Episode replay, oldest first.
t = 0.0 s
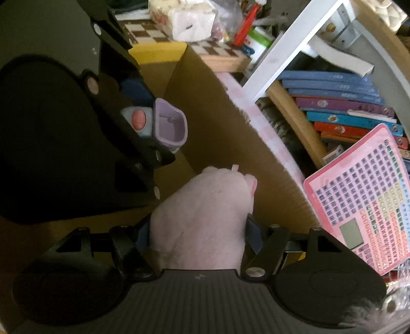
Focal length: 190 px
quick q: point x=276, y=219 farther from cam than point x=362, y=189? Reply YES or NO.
NO.
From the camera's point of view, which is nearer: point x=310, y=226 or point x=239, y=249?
Point x=239, y=249.
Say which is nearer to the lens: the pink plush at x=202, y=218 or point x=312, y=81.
The pink plush at x=202, y=218.
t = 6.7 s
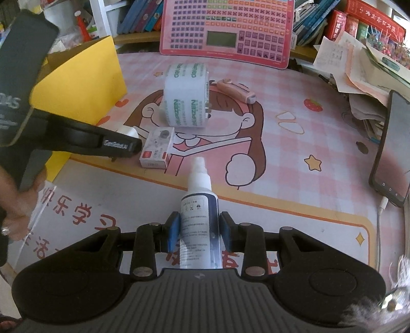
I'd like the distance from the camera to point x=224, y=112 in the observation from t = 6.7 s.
26.6 centimeters.
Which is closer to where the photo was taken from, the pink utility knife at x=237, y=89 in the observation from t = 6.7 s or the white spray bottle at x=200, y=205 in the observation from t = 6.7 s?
The white spray bottle.
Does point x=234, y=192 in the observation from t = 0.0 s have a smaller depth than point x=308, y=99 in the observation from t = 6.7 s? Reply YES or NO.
YES.
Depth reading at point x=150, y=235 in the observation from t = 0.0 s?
10.9 centimeters.
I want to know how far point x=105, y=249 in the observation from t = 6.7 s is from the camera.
6.6 centimeters.
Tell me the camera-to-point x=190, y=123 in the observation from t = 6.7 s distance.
21.7 centimeters.
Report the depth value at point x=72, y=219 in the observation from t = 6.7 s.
18.0 centimeters.
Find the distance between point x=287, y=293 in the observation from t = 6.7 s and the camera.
4.3 centimeters.
